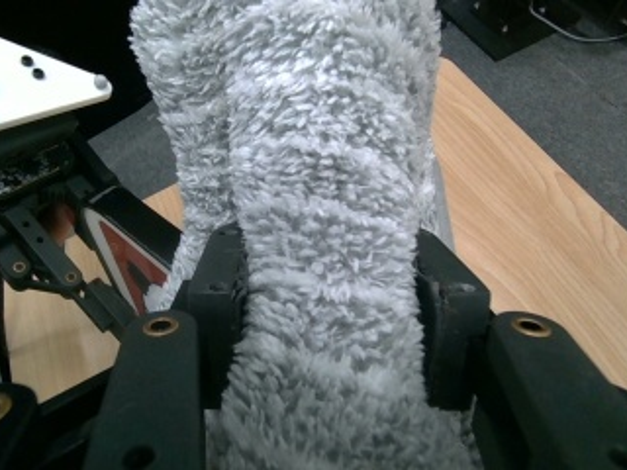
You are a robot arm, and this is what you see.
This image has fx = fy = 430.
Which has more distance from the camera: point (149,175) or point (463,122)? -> Point (149,175).
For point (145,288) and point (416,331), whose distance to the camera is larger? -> Point (145,288).
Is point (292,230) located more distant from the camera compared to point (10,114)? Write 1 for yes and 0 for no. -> 0
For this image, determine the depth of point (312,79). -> 7.9 centimeters.
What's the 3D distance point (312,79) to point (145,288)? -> 11.9 centimeters.
